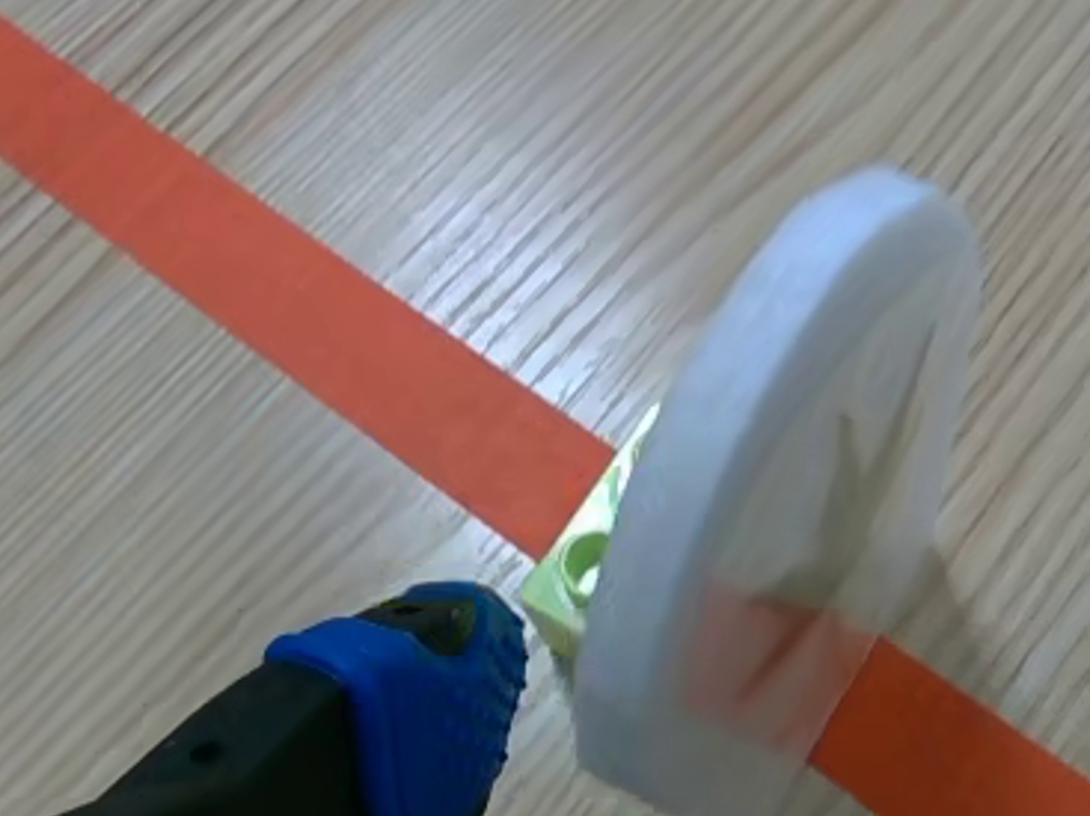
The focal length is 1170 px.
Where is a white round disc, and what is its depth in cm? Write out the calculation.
Pixel: (874, 256)
Endpoints: (638, 794), (938, 194)
Apparent span = √((938 − 638)² + (794 − 194)²) = 671 px
Real span ≈ 5.2 cm
Distance = focal length × real span ÷ apparent span = 1170 × 5.2 ÷ 671 = 9.1 cm
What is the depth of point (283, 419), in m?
0.174
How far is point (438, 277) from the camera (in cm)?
18.0
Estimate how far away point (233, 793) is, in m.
0.086
